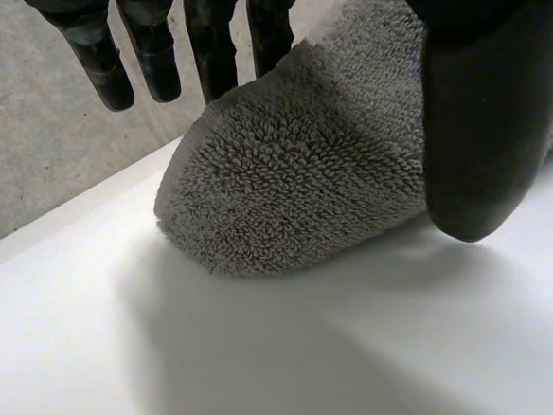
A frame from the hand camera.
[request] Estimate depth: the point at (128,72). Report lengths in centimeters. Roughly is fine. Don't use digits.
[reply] Fifty-two centimetres
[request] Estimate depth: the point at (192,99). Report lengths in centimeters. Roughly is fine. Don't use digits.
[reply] Fifty-eight centimetres
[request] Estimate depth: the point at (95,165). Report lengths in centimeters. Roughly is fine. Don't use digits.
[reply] Fifty-one centimetres
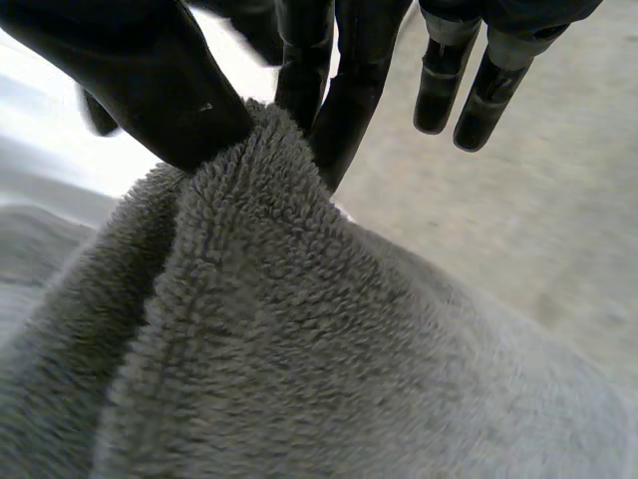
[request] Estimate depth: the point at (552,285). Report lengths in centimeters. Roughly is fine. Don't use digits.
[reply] Fifty-eight centimetres
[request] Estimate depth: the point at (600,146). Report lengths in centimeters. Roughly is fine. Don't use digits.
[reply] Fifty-seven centimetres
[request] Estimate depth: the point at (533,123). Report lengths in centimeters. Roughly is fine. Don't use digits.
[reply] Sixty-four centimetres
